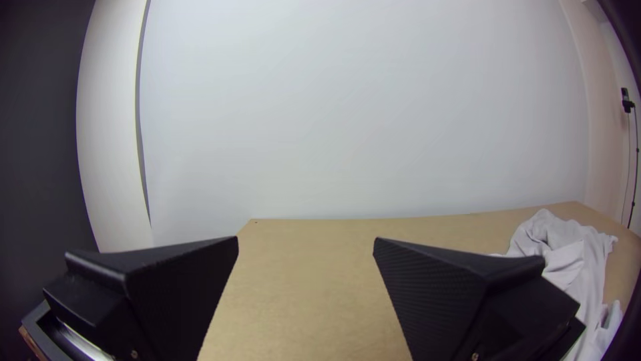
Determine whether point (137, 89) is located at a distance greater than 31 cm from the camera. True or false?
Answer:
true
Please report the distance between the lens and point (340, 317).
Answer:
Point (340, 317) sits about 24.1 cm away.
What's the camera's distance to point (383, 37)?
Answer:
It's about 47.7 cm away.
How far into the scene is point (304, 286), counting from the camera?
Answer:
31.1 cm from the camera.
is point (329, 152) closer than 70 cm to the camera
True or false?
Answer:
true
